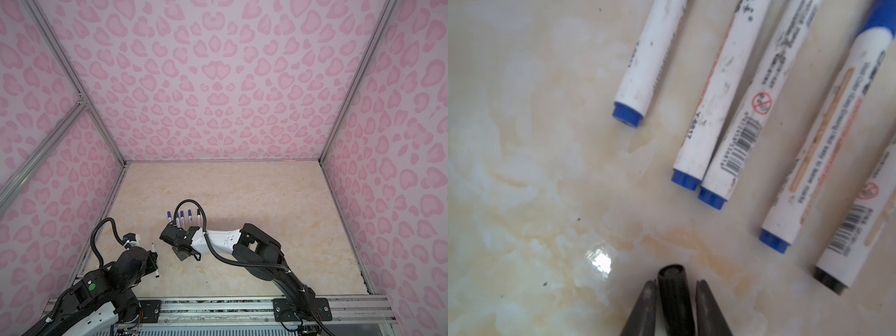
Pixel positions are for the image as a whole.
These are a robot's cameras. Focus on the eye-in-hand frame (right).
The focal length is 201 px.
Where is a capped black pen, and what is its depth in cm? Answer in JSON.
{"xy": [887, 184], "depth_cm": 9.2}
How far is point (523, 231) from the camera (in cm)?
9.4
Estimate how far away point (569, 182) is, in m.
0.10
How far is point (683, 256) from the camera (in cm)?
9.8
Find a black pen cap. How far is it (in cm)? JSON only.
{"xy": [674, 308], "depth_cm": 8.7}
